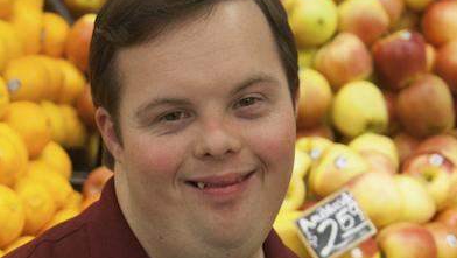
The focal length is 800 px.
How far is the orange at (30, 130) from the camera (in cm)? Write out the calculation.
Edges: (11, 102), (43, 148)
Physical size ≈ 18.8 cm
Size in pixels = sqrt((43 - 11)^2 + (148 - 102)^2) = 56 px
Depth = focal length * physical size / size in pixels = 800 * 18.8 / 56 = 268.6 cm
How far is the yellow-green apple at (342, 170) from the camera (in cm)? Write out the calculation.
Edges: (309, 189), (359, 154)
Physical size ≈ 21.2 cm
Size in pixels = sqrt((359 - 309)^2 + (189 - 154)^2) = 61 px
Depth = focal length * physical size / size in pixels = 800 * 21.2 / 61 = 278.0 cm
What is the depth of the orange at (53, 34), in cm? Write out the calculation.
Edges: (56, 13), (53, 57)
Physical size ≈ 16.8 cm
Size in pixels = sqrt((56 - 53)^2 + (57 - 13)^2) = 44 px
Depth = focal length * physical size / size in pixels = 800 * 16.8 / 44 = 305.5 cm
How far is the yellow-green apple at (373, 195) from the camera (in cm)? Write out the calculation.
Edges: (362, 173), (395, 221)
Physical size ≈ 19.7 cm
Size in pixels = sqrt((395 - 362)^2 + (221 - 173)^2) = 58 px
Depth = focal length * physical size / size in pixels = 800 * 19.7 / 58 = 271.7 cm
